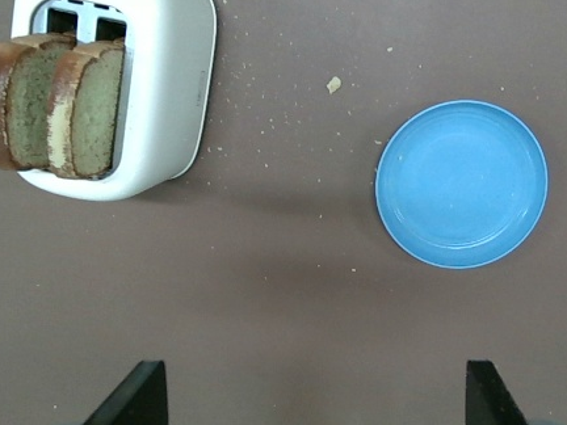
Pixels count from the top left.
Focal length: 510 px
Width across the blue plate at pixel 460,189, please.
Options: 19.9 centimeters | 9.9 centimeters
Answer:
19.9 centimeters
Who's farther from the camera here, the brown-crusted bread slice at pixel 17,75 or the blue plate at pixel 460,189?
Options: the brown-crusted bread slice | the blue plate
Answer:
the blue plate
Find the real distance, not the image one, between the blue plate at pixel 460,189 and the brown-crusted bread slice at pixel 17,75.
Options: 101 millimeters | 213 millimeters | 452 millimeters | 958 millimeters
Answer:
452 millimeters
